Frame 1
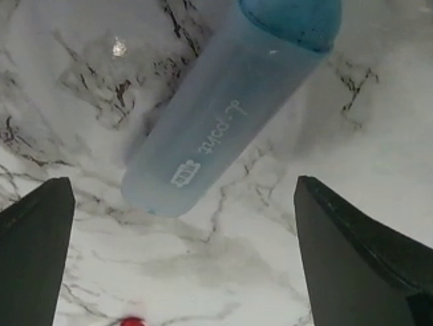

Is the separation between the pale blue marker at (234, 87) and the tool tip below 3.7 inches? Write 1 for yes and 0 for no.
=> 1
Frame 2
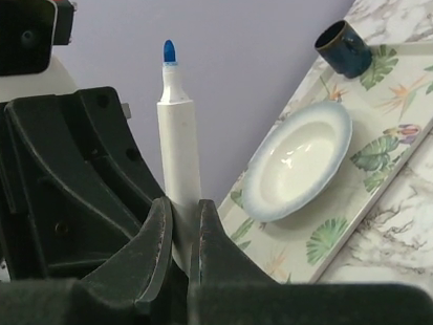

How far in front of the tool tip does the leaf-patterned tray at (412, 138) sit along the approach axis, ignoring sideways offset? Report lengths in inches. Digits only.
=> 10.0
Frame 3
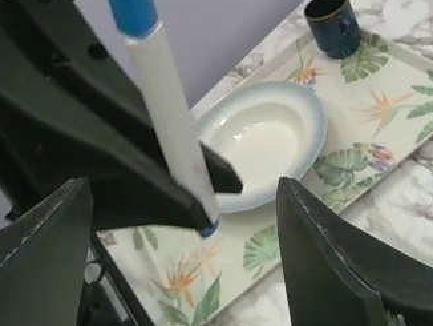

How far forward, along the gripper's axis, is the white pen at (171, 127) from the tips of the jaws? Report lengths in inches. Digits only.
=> 1.0
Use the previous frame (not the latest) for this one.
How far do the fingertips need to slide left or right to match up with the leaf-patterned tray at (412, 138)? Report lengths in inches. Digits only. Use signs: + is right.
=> 10.2
